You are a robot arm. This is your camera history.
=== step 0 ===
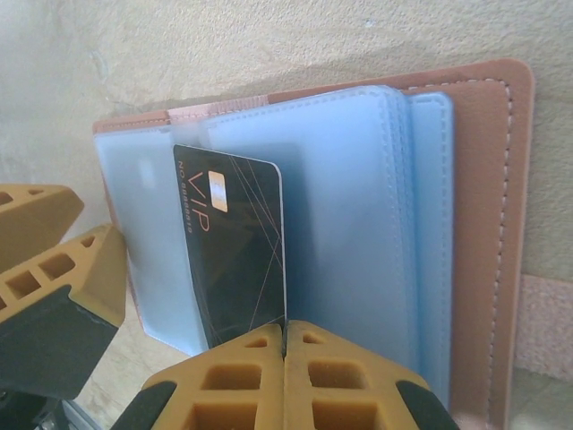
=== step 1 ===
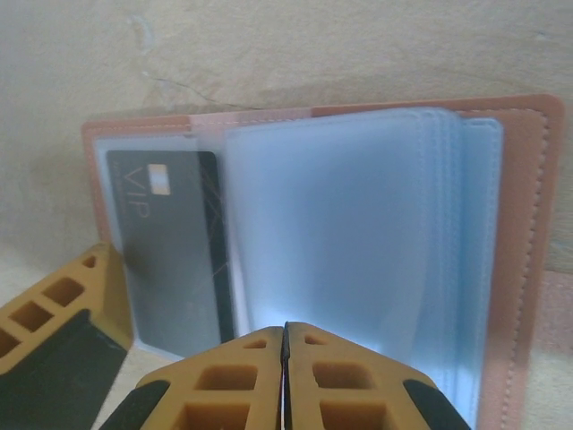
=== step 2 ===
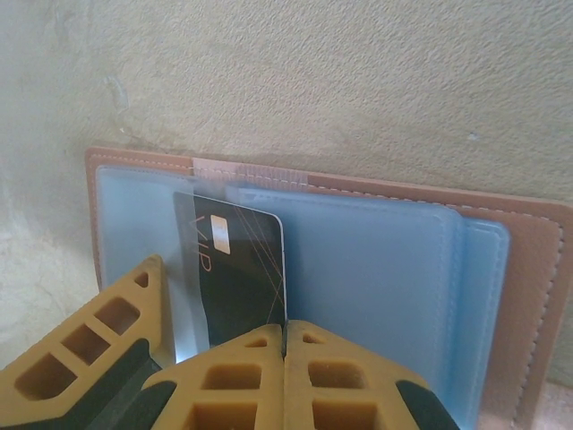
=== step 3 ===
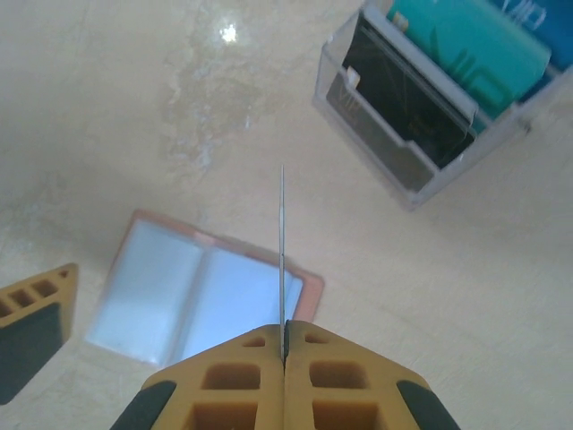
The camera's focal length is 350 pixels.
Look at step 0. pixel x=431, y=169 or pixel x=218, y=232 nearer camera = pixel x=431, y=169
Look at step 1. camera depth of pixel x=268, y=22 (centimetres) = 10.1
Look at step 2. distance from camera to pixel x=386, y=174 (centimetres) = 8.6
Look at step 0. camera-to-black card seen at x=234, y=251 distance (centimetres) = 10.3
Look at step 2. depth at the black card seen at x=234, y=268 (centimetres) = 11.2
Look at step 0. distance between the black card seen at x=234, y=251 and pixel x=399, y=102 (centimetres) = 6.0
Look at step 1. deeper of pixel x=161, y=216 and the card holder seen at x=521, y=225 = pixel x=161, y=216
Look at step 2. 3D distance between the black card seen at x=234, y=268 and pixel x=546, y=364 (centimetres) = 8.3
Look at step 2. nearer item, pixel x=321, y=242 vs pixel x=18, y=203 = pixel x=321, y=242
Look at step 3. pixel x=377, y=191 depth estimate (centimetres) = 23.2
